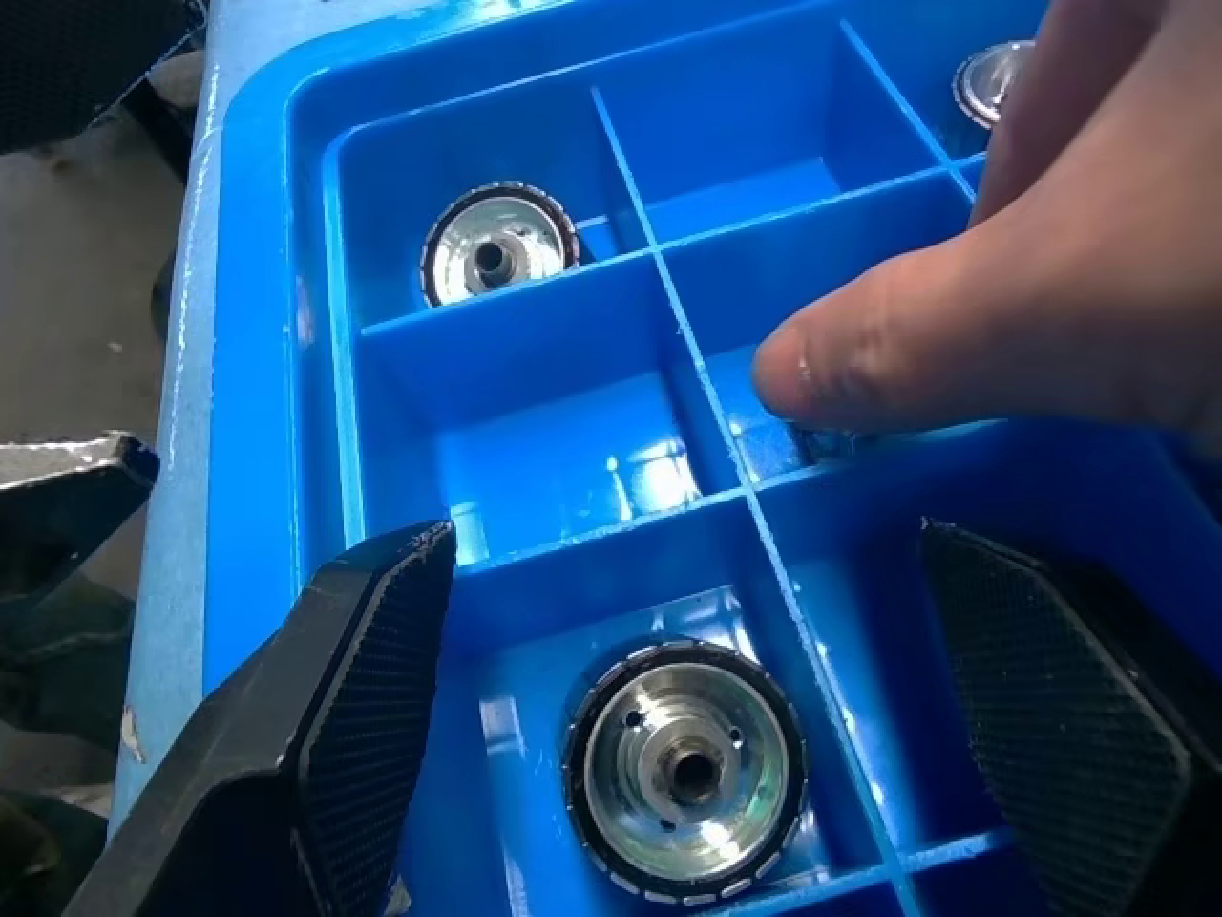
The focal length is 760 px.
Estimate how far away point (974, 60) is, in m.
0.160
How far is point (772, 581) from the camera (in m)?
0.108
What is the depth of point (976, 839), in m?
0.088
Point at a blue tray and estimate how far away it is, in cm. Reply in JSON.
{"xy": [739, 151], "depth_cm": 17.8}
